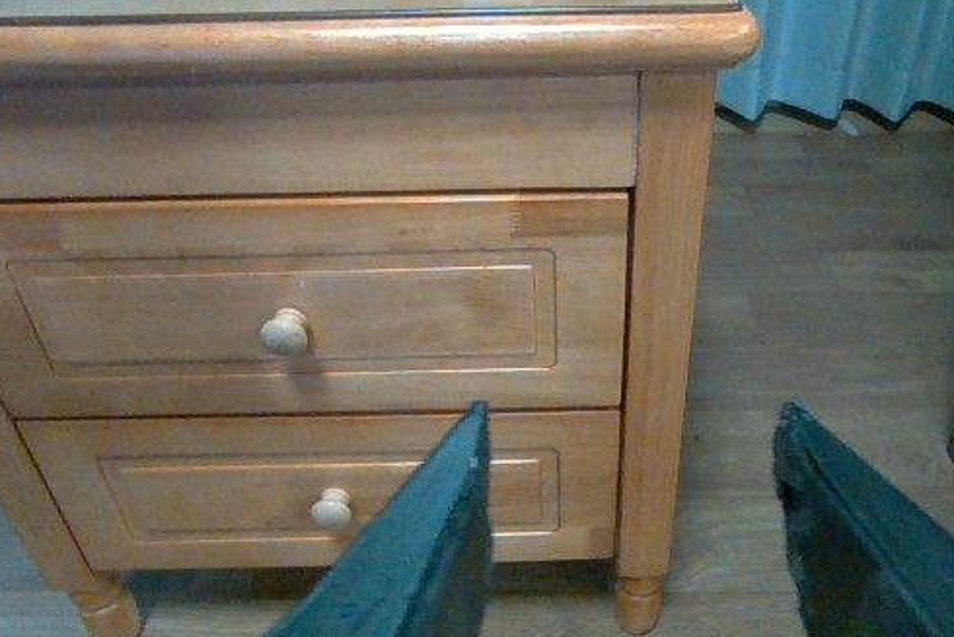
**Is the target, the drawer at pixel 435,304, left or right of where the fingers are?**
Left

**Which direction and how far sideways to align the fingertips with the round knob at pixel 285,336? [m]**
Left 0.154 metres

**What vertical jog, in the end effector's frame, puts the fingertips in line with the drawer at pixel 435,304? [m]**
Down 0.173 metres

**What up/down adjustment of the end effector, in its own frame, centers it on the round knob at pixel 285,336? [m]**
Down 0.179 metres

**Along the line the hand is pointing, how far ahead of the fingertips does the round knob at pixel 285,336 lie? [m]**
0.259 metres

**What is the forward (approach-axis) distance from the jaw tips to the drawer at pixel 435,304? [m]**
0.281 metres

